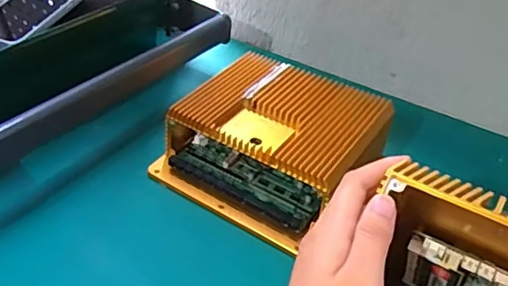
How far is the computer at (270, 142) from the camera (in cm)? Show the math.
Edge pixels: (172, 104), (332, 193)
True span: about 19.2 cm
Span in the image = sqrt((332 - 172)^2 + (193 - 104)^2) = 183 px
Focal length: about 520 px
Depth = focal length * true span / span in the image = 520 * 19.2 / 183 = 54.6 cm
